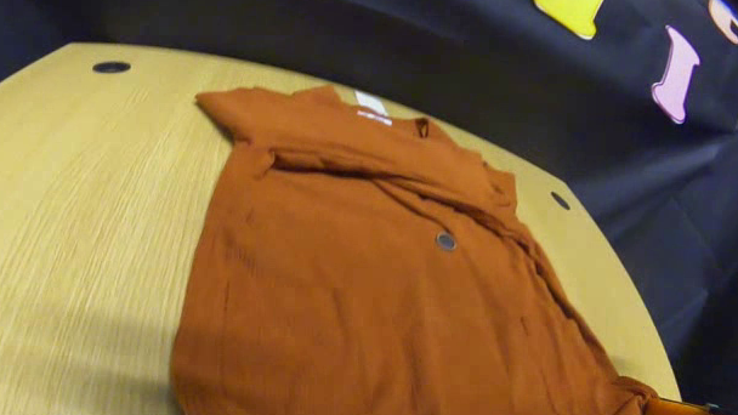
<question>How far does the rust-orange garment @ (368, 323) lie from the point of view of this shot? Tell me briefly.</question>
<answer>Its depth is about 24.9 cm.</answer>
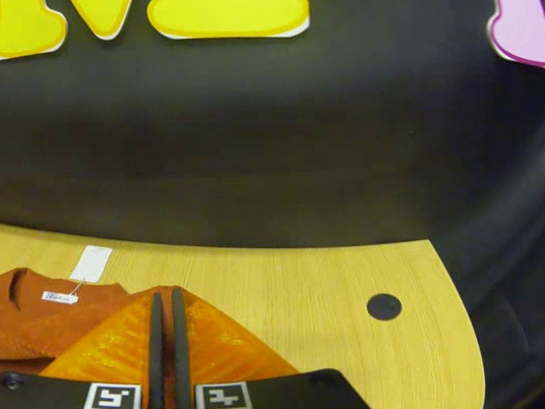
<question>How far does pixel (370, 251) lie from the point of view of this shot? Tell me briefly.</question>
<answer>Its depth is about 53.0 cm.</answer>
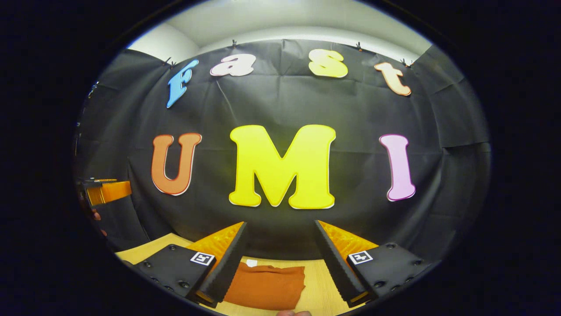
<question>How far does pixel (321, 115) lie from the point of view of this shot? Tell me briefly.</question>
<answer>Its depth is about 46.7 cm.</answer>
